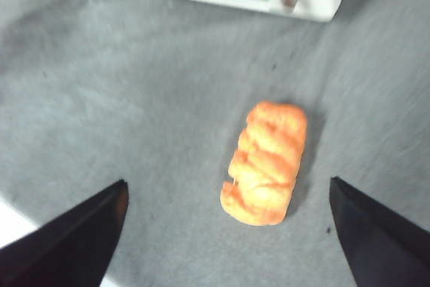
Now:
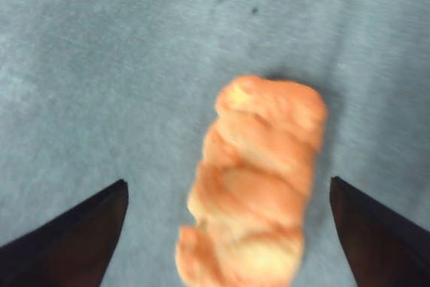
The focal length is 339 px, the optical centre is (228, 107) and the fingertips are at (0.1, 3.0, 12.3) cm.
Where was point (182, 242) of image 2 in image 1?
[224, 189]
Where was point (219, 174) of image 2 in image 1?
[246, 155]
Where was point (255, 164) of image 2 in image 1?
[265, 149]
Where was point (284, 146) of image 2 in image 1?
[281, 140]
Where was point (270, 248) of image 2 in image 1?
[270, 191]
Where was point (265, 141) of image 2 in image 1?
[271, 137]
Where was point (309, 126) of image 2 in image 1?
[296, 129]
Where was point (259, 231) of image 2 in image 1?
[265, 183]
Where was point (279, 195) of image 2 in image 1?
[276, 165]
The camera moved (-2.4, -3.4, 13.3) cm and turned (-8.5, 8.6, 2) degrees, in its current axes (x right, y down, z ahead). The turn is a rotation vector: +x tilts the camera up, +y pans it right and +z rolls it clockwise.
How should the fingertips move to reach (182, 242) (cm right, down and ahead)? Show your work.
Match in image 1: (224, 189)
Lens distortion: small
With the camera's turn undone = (224, 189) rotated by (8.5, -8.6, -2) degrees = (175, 139)
Parallax in y = 139 - 242 = -103 px
Pixels from centre = 139 - 107 = 32 px
Depth = (focal length * move down - pixels from centre * move ahead) / parallax = (339 * (-3.4) - 32 * 13.3) / (-103) = (-1152.6 - 425.6) / (-103) = -1578.2 / (-103) = 15.3 cm
Right of the camera = (x - centre x) * depth / focal length = (182 - 228) * 15.3 / 339 = -2.1 cm
Down from the camera = (y - centre y) * depth / focal length = (242 - 107) * 15.3 / 339 = 6.1 cm
From the fingertips = (right, down, depth) - fingertips = (-2.1, 6.1, 15.3) - (0.1, 3.0, 12.3) = (-2.2, 3.1, 3.0) cm
Between the fingers? no
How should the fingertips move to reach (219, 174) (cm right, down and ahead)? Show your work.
Match in image 1: (246, 155)
Lens distortion: small
With the camera's turn undone = (246, 155) rotated by (8.5, -8.6, -2) degrees = (196, 105)
Parallax in y = 105 - 174 = -69 px
Pixels from centre = 105 - 107 = -2 px
Depth = (focal length * move down - pixels from centre * move ahead) / parallax = (339 * (-3.4) - (-2) * 13.3) / (-69) = (-1152.6 - (-26.6)) / (-69) = -1126 / (-69) = 16.3 cm
Right of the camera = (x - centre x) * depth / focal length = (219 - 228) * 16.3 / 339 = -0.4 cm
Down from the camera = (y - centre y) * depth / focal length = (174 - 107) * 16.3 / 339 = 3.2 cm
From the fingertips = (right, down, depth) - fingertips = (-0.4, 3.2, 16.3) - (0.1, 3.0, 12.3) = (-0.5, 0.2, 4.0) cm
Between the fingers? no
